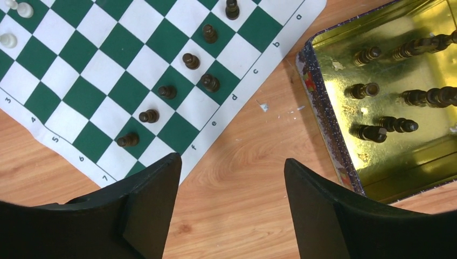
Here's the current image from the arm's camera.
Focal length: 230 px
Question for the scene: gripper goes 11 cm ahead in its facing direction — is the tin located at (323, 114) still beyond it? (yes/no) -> no
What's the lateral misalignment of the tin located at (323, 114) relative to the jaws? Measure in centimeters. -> right 9.0 cm
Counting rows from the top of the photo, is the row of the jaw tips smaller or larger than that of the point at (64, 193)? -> smaller
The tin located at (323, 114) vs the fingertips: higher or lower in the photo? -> higher
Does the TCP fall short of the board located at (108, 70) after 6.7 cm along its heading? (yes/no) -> yes
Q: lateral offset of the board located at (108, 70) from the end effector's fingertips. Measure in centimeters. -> left 14.5 cm
